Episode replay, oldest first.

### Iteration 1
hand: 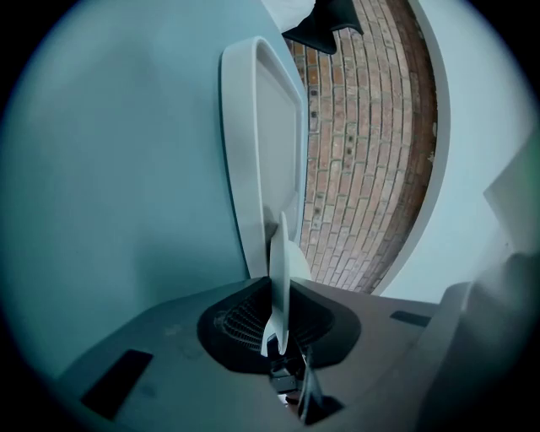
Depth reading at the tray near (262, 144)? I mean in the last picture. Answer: 5.1 inches, roughly.

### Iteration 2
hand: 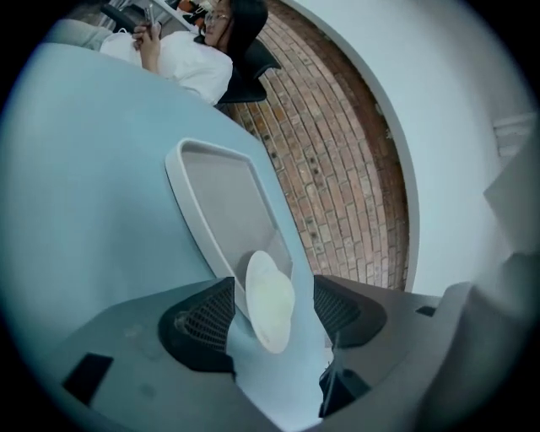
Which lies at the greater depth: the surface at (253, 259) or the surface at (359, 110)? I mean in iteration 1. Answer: The surface at (359, 110), I'd say.
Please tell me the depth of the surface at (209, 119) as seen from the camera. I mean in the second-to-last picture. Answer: It's 2.7 inches away.
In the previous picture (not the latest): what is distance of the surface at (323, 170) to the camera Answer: The camera is 24.1 inches from the surface at (323, 170).
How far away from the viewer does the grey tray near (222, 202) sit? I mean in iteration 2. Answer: It's 7.3 inches away.
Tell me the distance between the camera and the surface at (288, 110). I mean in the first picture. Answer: Looks like 7.3 inches.
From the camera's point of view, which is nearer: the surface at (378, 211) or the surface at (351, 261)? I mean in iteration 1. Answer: The nearer one is the surface at (378, 211).
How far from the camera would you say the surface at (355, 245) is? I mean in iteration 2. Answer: The depth is 27.3 inches.
